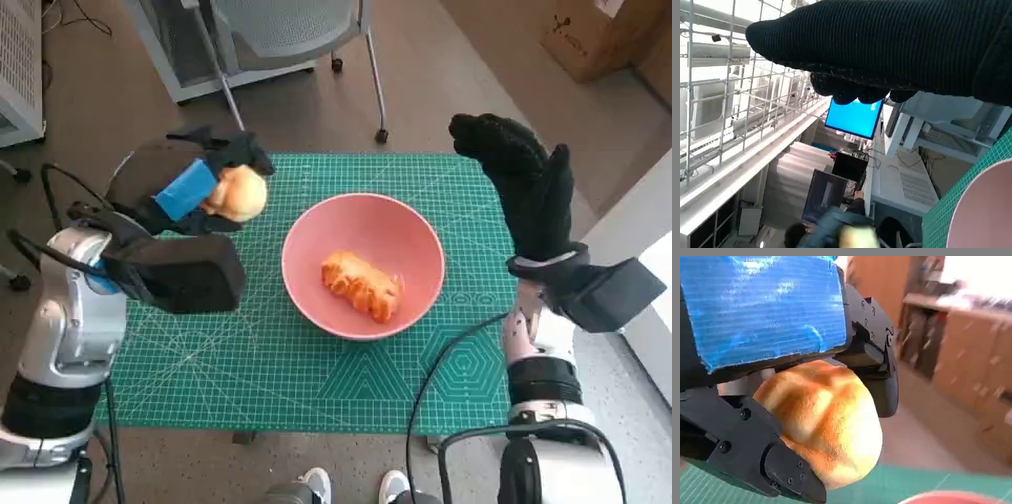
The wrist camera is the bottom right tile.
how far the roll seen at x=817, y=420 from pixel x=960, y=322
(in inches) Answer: 95.1 inches
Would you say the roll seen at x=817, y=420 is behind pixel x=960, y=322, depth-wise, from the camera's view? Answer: no
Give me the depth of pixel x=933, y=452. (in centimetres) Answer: The camera is 165.5 centimetres from pixel x=933, y=452.
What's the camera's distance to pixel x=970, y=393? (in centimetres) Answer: 211.7 centimetres from the camera.
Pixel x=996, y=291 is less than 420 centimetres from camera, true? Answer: yes
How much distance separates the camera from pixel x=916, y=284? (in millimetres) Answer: That's 3184 millimetres.
